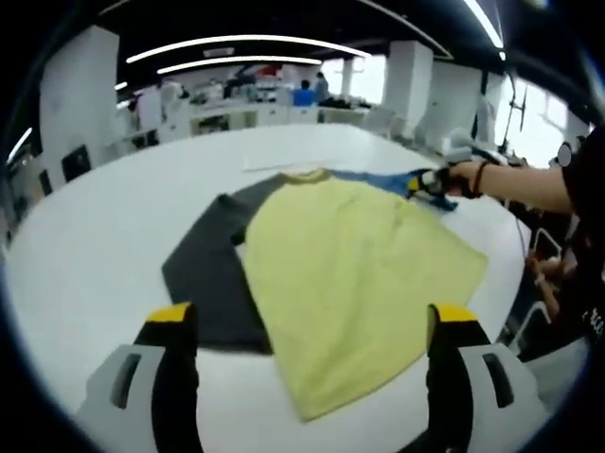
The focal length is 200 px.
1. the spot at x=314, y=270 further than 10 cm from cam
Yes.
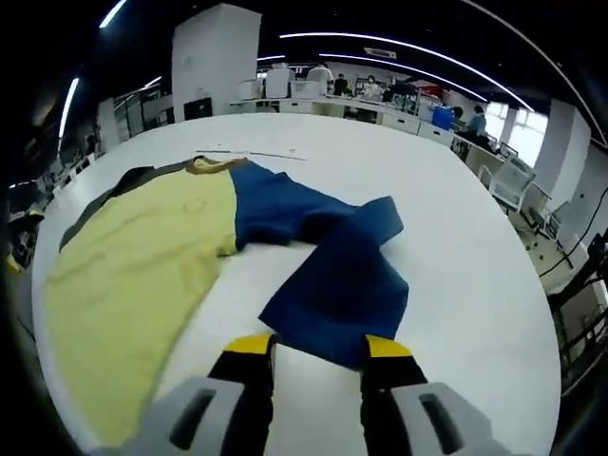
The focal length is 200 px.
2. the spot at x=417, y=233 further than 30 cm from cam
No.
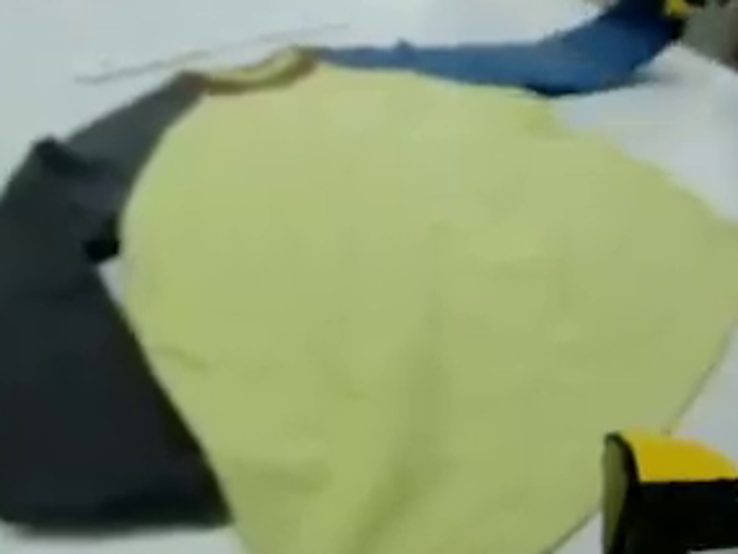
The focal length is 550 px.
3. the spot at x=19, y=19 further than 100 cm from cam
No.
